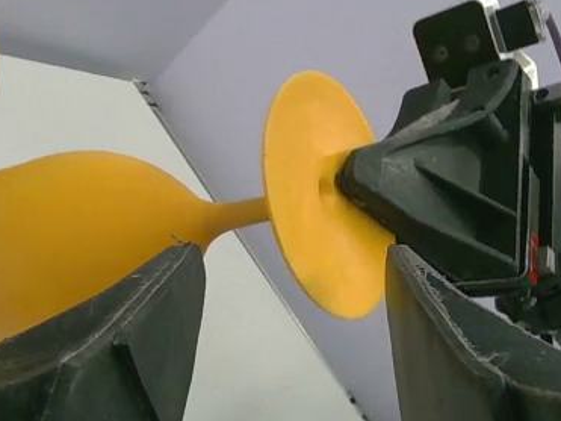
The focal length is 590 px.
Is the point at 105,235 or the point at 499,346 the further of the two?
the point at 105,235

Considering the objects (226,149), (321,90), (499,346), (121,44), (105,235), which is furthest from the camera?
(226,149)

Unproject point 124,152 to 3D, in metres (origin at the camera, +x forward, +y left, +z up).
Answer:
(0.874, 0.226, 0.085)

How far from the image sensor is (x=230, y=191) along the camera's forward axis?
104.4 cm

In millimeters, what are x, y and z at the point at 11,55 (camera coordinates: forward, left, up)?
(858, 386, 223)

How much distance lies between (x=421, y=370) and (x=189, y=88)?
1.036 meters

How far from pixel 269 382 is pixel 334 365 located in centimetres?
21.2

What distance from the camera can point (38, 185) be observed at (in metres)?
0.226

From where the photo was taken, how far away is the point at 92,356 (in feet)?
0.263

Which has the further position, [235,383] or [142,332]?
[235,383]

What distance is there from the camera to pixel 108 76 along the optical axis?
0.979m

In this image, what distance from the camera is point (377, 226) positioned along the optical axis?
19.7 centimetres

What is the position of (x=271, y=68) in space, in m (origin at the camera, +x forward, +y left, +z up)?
(1.002, 0.015, 0.241)

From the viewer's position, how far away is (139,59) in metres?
1.033

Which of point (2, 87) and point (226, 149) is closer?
point (2, 87)

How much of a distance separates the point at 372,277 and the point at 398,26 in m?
0.790

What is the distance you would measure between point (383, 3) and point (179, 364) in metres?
0.881

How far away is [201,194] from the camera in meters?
0.969

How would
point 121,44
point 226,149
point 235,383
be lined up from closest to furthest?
point 235,383 < point 121,44 < point 226,149

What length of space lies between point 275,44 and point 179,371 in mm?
929

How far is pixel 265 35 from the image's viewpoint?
1.006 m

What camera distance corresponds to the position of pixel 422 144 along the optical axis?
0.702 feet

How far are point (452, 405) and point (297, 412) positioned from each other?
0.732 metres
